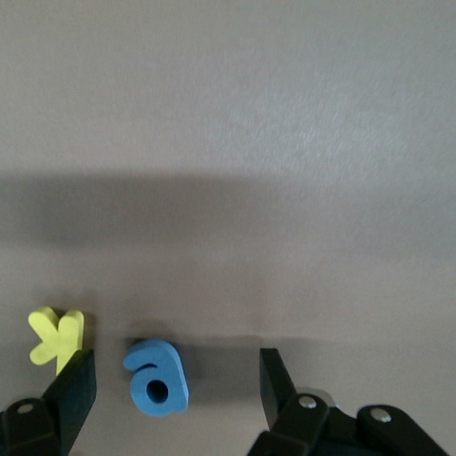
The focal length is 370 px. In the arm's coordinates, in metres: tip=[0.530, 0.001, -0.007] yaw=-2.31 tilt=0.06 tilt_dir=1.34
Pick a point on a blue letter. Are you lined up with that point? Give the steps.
Blue letter: pixel (156, 375)
Spot straight below the gripper: (176, 363)
Offset right in the image: about -0.009 m
Offset up in the image: about -0.004 m
Image right, in the arm's axes = (cos(yaw), sin(yaw)) = (cos(-2.31), sin(-2.31)) = (-0.674, -0.739)
Image up, in the arm's axes = (-sin(yaw), cos(yaw)) = (0.739, -0.674)
Move = offset right * image right + offset up * image up = -0.009 * (-0.674, -0.739) + (-0.004) * (0.739, -0.674) = (0.003, 0.009) m
Goal = tip + move = (0.530, 0.001) + (0.003, 0.009) = (0.533, 0.010) m
Length of the move = sqrt(0.003^2 + 0.009^2) = 0.009 m
Lined up (within 0.02 m)? 0.009 < 0.02, so yes
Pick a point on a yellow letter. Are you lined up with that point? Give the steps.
Yellow letter: pixel (59, 338)
Spot straight below the gripper: (176, 363)
Offset right in the image: about -0.050 m
Offset up in the image: about 0.014 m
Image right, in the arm's axes = (cos(yaw), sin(yaw)) = (cos(-2.31), sin(-2.31)) = (-0.674, -0.739)
Image up, in the arm's axes = (-sin(yaw), cos(yaw)) = (0.739, -0.674)
Move = offset right * image right + offset up * image up = -0.050 * (-0.674, -0.739) + 0.014 * (0.739, -0.674) = (0.044, 0.028) m
Goal = tip + move = (0.530, 0.001) + (0.044, 0.028) = (0.574, 0.029) m
Length of the move = sqrt(0.044^2 + 0.028^2) = 0.052 m
Lined up (within 0.02 m)? 0.052 >= 0.02, so no
